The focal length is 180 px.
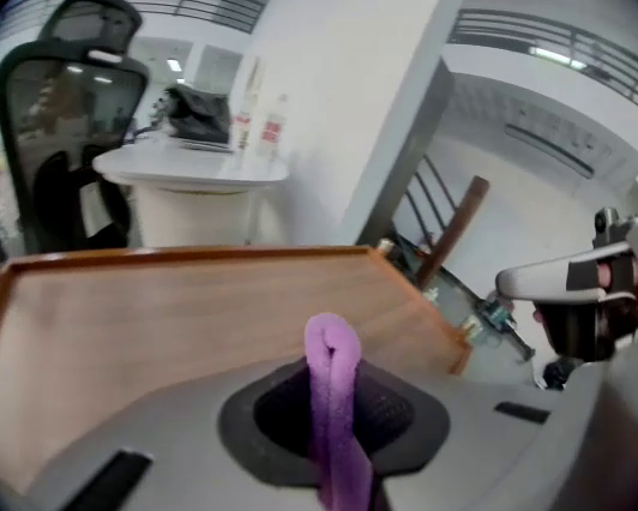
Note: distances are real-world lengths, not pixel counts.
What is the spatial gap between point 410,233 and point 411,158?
251.7cm

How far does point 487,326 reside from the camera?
163.0 centimetres

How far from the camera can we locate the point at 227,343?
143 mm

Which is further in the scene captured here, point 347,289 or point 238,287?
point 347,289

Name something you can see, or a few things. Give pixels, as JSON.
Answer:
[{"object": "purple cloth", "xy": [335, 428]}]

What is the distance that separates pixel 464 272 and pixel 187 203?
2.947m

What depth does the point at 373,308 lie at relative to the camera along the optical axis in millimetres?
248

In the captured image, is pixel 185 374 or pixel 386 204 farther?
pixel 386 204

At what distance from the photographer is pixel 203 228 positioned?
33.0cm

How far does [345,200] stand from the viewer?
44.4 centimetres

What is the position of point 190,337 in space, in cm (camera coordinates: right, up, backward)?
(-11.5, -7.1, -13.3)

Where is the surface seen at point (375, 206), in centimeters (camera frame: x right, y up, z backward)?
(17.3, 15.1, -53.0)

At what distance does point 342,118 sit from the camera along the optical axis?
0.423 metres

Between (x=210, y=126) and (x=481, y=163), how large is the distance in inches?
117.00

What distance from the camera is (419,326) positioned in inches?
9.54

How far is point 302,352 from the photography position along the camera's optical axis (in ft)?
0.534

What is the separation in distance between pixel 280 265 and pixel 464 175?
293.8 centimetres
